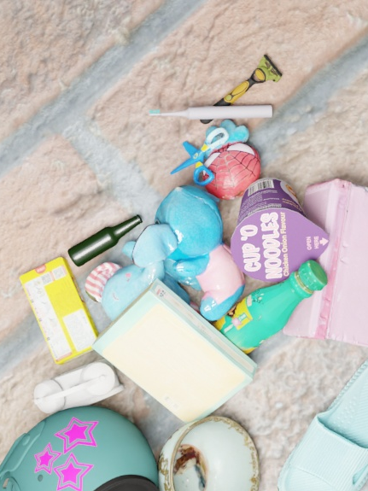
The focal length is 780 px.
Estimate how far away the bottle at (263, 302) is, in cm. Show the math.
Endpoints: (228, 339), (324, 269)
Real size ≈ 16.9 cm
Size in the image = √((324 - 228)² + (339 - 269)²) = 119 px
Depth = focal length × real size / size in the image = 780 × 16.9 / 119 = 110.8 cm
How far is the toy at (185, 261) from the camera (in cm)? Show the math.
Endpoints: (146, 227), (239, 297)
Real size ≈ 16.4 cm
Size in the image = √((239 - 146)² + (297 - 227)²) = 116 px
Depth = focal length × real size / size in the image = 780 × 16.4 / 116 = 110.3 cm
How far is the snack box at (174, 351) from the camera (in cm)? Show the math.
Endpoints: (124, 311), (228, 400)
Real size ≈ 19.5 cm
Size in the image = √((228 - 124)² + (400 - 311)²) = 137 px
Depth = focal length × real size / size in the image = 780 × 19.5 / 137 = 111.0 cm
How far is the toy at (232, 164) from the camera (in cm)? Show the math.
Endpoints: (231, 119), (231, 199)
Real size ≈ 12.1 cm
Size in the image = 199 - 119 = 80 px
Depth = focal length × real size / size in the image = 780 × 12.1 / 80 = 118.0 cm
